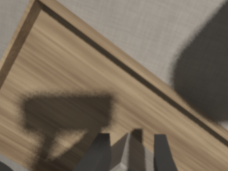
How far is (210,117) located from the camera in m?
0.125

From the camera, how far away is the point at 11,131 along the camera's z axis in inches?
6.61

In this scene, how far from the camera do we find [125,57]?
116mm

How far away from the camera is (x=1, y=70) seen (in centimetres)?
13.8

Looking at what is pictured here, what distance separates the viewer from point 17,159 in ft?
0.539

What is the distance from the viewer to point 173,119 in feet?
0.432

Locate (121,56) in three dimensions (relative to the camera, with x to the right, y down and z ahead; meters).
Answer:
(0.006, -0.017, 0.114)

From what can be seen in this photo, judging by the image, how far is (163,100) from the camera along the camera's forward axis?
0.128 metres

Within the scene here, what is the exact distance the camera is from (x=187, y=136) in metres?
0.134

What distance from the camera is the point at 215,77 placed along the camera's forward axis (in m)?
0.116
